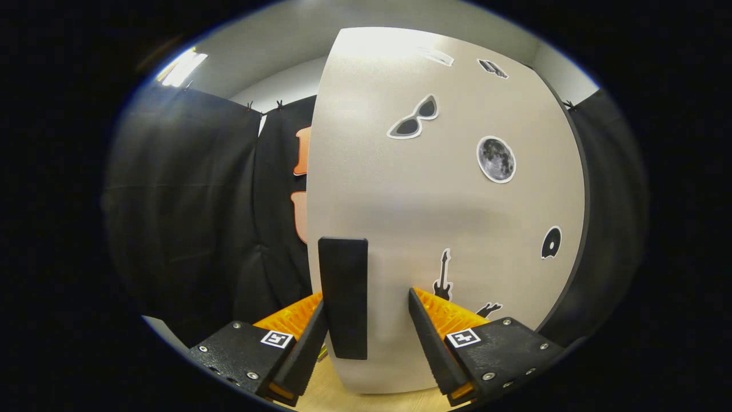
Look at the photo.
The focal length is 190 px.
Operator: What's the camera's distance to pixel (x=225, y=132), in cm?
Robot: 68.9
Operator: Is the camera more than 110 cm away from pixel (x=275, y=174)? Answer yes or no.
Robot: No
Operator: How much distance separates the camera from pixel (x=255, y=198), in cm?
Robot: 88.3
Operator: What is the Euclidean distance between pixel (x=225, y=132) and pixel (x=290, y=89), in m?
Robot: 0.518
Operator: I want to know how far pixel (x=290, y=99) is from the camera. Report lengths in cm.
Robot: 85.5
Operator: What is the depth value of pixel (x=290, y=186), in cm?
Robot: 82.7
